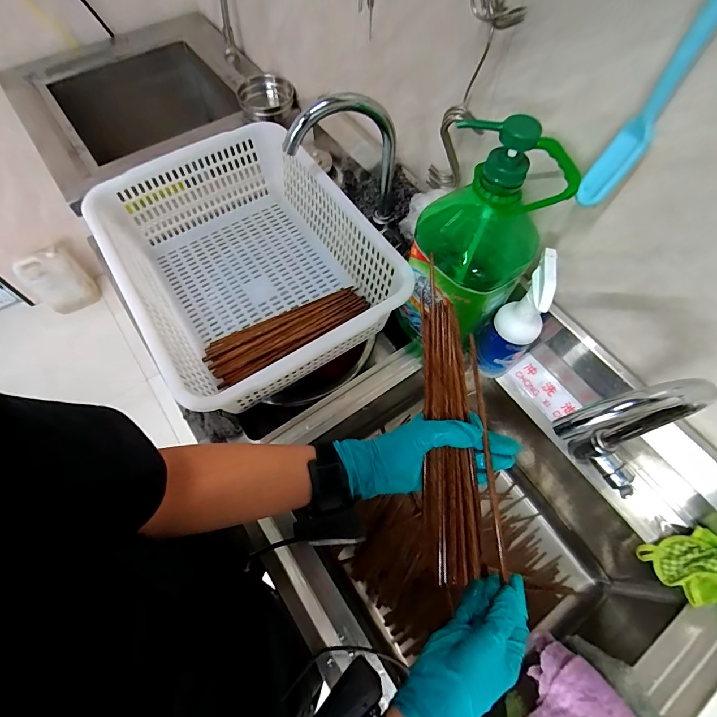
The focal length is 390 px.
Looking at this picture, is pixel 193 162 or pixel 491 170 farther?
pixel 193 162

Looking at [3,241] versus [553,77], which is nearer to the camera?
[553,77]

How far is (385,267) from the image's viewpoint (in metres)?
0.620

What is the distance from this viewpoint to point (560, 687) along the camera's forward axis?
0.510 metres

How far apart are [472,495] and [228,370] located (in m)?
0.418

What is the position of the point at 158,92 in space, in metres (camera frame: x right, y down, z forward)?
(-0.622, -0.825, 1.203)

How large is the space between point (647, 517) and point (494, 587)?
1.205 feet

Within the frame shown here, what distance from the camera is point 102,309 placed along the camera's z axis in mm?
1535

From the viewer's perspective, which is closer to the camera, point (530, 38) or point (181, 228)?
point (530, 38)

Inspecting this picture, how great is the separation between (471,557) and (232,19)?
1.324 metres

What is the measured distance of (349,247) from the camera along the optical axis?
0.688 m

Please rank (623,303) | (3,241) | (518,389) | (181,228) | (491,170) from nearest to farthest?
(491,170)
(623,303)
(518,389)
(181,228)
(3,241)

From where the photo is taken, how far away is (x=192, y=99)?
4.014ft

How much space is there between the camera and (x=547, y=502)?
0.811 meters

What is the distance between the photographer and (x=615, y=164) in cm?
42.3

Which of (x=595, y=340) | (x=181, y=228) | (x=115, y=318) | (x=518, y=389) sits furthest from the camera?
(x=115, y=318)

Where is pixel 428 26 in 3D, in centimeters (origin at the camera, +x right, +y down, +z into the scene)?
(10.5, -49.4, 57.7)

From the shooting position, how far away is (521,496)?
81.8cm

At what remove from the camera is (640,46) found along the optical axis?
1.260 ft

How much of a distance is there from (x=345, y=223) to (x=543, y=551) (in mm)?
742

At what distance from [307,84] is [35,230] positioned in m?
1.035

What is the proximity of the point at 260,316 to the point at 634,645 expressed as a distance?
30.60 inches

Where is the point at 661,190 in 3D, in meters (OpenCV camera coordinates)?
(0.338, -0.187, 0.433)
